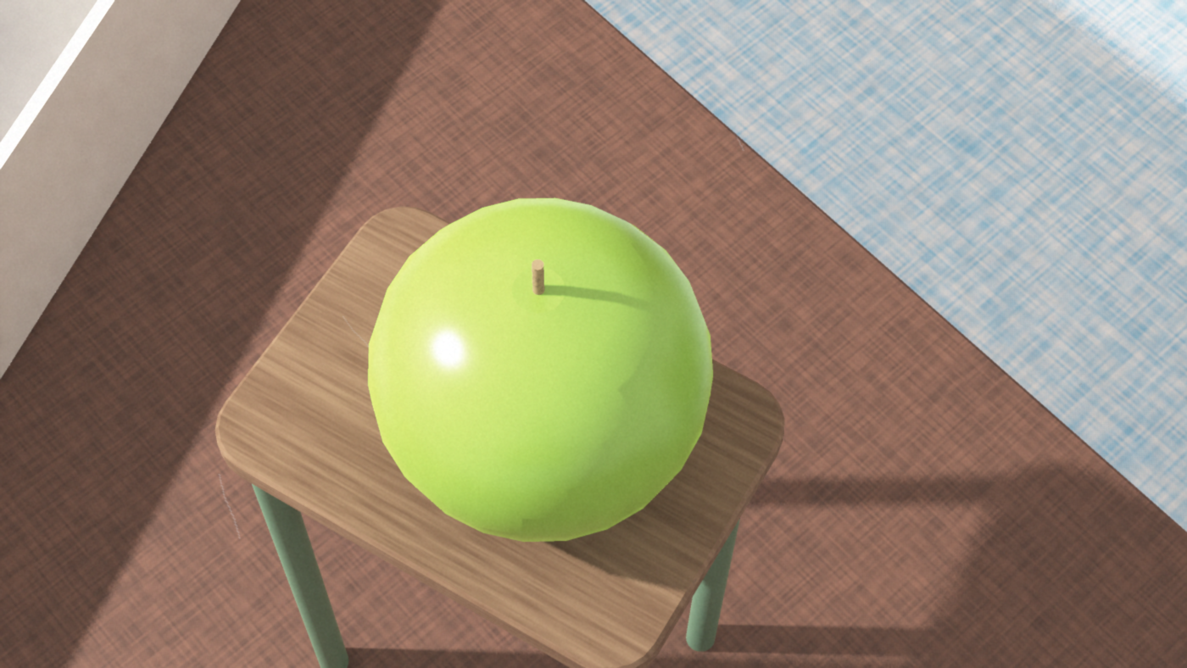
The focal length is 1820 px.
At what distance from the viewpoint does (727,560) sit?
518mm

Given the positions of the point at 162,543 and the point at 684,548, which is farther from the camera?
the point at 162,543

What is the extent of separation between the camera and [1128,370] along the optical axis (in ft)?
5.113

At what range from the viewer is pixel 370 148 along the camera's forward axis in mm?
677

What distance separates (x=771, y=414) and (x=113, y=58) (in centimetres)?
30.1

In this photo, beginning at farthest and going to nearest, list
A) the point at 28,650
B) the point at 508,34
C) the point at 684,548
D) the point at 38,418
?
the point at 508,34 > the point at 38,418 > the point at 28,650 > the point at 684,548

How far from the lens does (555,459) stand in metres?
0.372

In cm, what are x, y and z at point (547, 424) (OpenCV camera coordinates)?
(-0.9, 1.8, 37.0)

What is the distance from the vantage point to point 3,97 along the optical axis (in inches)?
26.79

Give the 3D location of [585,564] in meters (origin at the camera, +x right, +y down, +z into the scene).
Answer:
(-0.002, 0.053, 0.421)

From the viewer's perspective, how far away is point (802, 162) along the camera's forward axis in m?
1.658

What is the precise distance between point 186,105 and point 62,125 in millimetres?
83

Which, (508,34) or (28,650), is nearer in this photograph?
(28,650)

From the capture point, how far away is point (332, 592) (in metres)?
0.592

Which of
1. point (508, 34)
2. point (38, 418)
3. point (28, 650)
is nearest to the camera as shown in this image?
point (28, 650)

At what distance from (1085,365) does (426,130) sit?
100.9 cm

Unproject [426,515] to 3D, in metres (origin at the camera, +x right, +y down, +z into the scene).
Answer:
(-0.039, 0.043, 0.426)

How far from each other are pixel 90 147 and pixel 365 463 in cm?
25.2

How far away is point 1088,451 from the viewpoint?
620mm

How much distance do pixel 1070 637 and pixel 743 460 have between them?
20.6 cm

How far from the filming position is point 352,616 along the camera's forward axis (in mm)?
589

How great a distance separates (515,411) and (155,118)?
35.0 cm
